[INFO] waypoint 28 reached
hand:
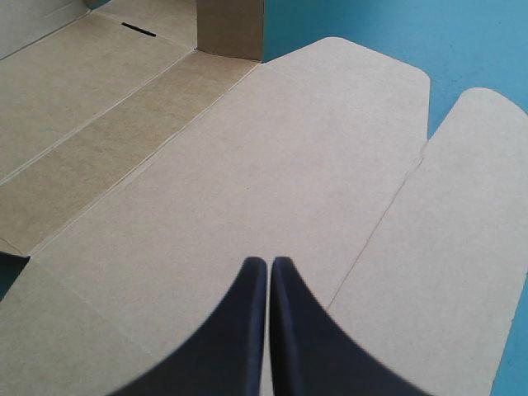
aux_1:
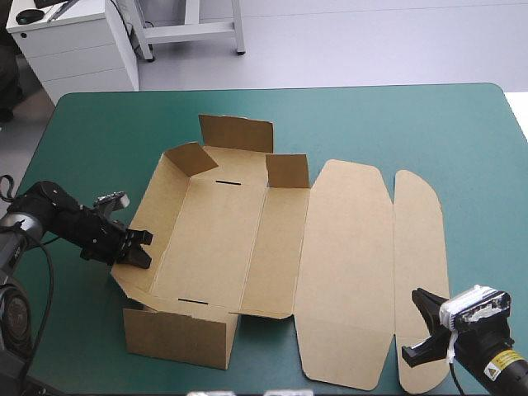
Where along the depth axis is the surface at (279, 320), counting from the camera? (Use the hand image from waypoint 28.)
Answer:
8.7 cm
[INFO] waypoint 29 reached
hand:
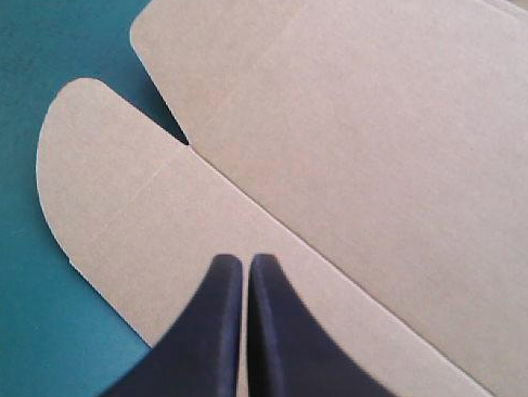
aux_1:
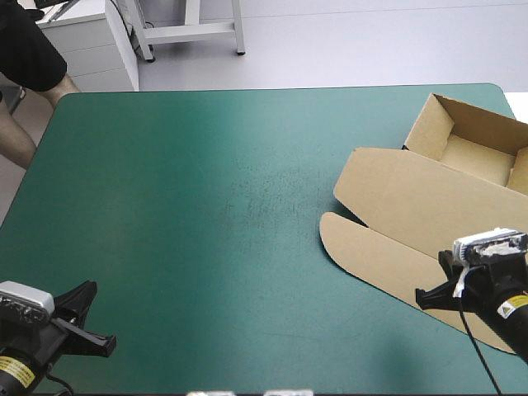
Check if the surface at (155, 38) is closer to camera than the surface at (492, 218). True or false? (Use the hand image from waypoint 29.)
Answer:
false
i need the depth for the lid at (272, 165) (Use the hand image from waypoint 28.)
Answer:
34.7 cm
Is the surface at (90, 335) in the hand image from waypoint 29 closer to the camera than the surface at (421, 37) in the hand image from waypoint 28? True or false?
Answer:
true
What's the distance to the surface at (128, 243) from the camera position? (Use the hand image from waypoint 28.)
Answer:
29.7 cm
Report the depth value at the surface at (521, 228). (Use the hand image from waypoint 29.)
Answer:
28.1 cm
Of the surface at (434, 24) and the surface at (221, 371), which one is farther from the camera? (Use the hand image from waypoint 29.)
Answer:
the surface at (434, 24)
